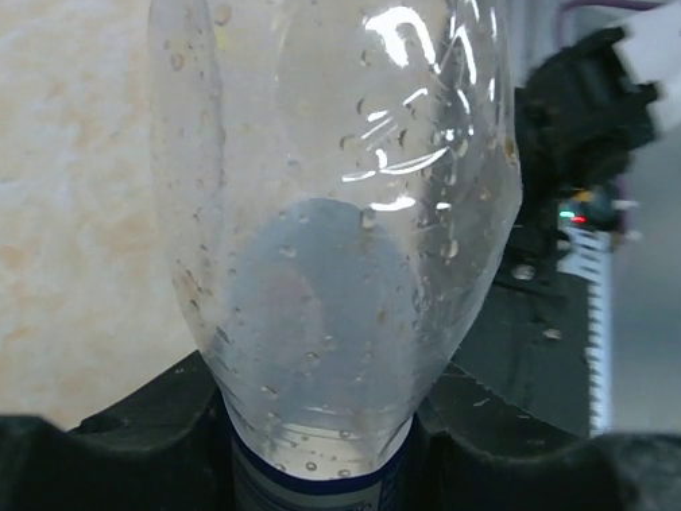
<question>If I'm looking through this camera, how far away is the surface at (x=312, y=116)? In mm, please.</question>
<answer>78 mm</answer>
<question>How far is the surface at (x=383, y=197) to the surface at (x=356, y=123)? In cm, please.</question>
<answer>1.1 cm</answer>
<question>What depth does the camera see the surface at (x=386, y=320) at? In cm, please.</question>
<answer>8.2 cm</answer>
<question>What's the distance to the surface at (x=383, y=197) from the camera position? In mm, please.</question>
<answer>81 mm</answer>
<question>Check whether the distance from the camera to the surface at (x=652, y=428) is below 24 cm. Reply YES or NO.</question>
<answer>NO</answer>
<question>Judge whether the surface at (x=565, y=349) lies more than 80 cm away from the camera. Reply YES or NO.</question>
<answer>NO</answer>
